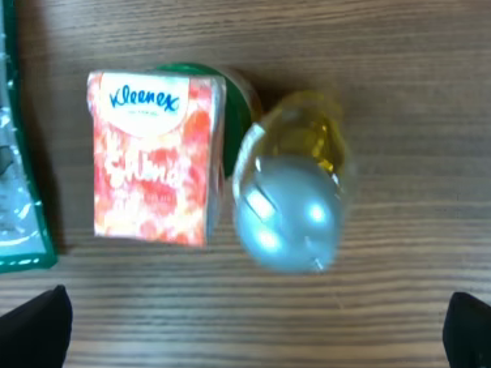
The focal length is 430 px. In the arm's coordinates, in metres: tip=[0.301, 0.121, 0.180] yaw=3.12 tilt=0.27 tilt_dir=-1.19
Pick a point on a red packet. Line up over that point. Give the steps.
Red packet: at (158, 110)
Spot straight below the gripper: (267, 261)
Error right in the image ≈ -0.049 m
Error up in the image ≈ 0.040 m
Image right, in the arm's axes = (cos(yaw), sin(yaw)) = (cos(3.12), sin(3.12)) = (-1.000, 0.022)
Image up, in the arm's axes = (-sin(yaw), cos(yaw)) = (-0.022, -1.000)
Move = error right · image right + error up · image up = -0.049 · (-1.000, 0.022) + 0.040 · (-0.022, -1.000) = (0.048, -0.041) m
Target = tip + move = (0.301, 0.121) + (0.048, -0.041) = (0.349, 0.080) m
Length of the move = √(0.048² + (-0.041)²) = 0.063 m
Lined up already (within 0.02 m)? 0.063 ≥ 0.02, so no
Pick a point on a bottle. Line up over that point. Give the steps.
Bottle: at (294, 166)
Spot straight below the gripper: (267, 261)
Error right in the image ≈ 0.007 m
Error up in the image ≈ 0.027 m
Image right, in the arm's axes = (cos(yaw), sin(yaw)) = (cos(3.12), sin(3.12)) = (-1.000, 0.022)
Image up, in the arm's axes = (-sin(yaw), cos(yaw)) = (-0.022, -1.000)
Move = error right · image right + error up · image up = 0.007 · (-1.000, 0.022) + 0.027 · (-0.022, -1.000) = (-0.008, -0.027) m
Target = tip + move = (0.301, 0.121) + (-0.008, -0.027) = (0.293, 0.094) m
Length of the move = √((-0.008)² + (-0.027)²) = 0.028 m
Lined up already (within 0.02 m)? 0.028 ≥ 0.02, so no
